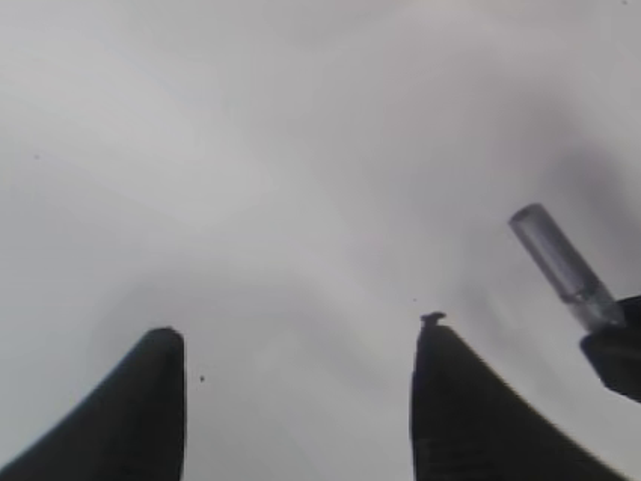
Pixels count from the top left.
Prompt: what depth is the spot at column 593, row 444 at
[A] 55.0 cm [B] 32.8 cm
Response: B

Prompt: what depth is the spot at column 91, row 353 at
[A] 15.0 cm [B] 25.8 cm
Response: B

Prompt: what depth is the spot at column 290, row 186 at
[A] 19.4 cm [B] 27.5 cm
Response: B

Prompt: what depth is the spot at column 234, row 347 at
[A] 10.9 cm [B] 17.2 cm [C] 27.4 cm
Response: C

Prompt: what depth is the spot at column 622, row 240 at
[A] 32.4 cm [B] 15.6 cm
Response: A

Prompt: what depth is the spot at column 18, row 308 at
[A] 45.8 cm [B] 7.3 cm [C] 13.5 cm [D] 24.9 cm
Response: D

